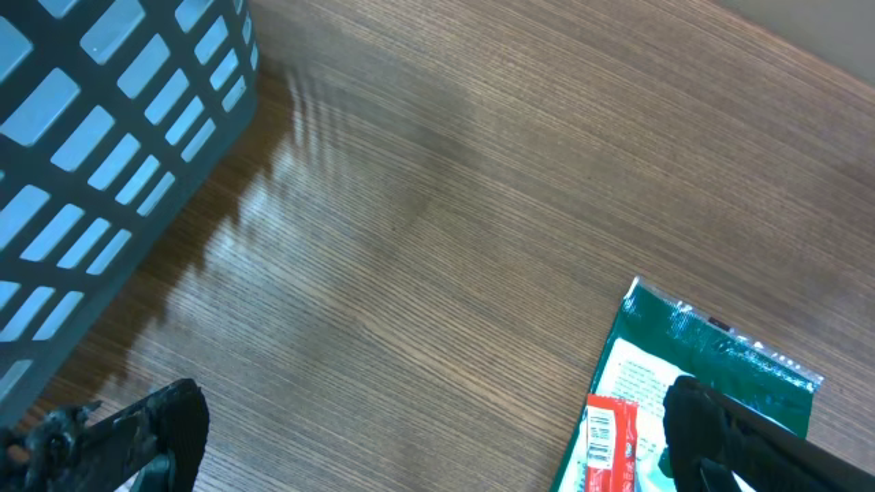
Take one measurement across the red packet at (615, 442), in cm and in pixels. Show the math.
Actual size ≈ 3.0 cm
Opposite edges: (587, 442), (635, 443)
Size in pixels = √((635 - 587)² + (443 - 442)²) = 48 px
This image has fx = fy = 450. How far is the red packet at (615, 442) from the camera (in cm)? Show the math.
Depth = focal length × actual size / size in pixels = 450 × 3.0 / 48 = 28.1 cm
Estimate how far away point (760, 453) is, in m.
0.07
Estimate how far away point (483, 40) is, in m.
0.35
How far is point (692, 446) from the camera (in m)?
0.08
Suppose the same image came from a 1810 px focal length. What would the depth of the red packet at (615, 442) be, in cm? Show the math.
Depth = focal length × actual size / size in pixels = 1810 × 3.0 / 48 = 113.1 cm
